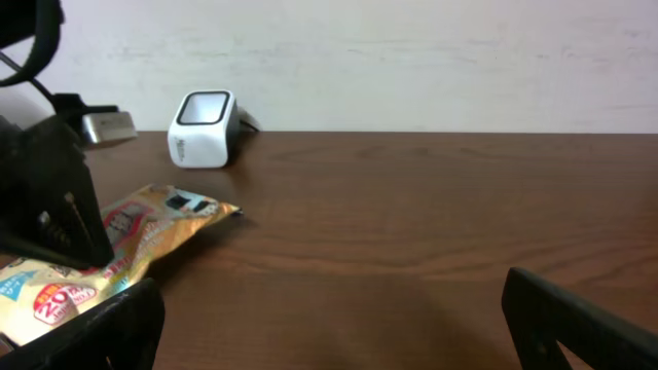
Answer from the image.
The separation between the fingertips and the packet measures 280 mm.
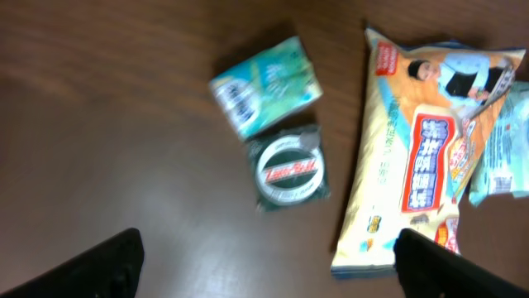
The separation between the fingertips and the green packet @ (267, 87) measures 134 mm.
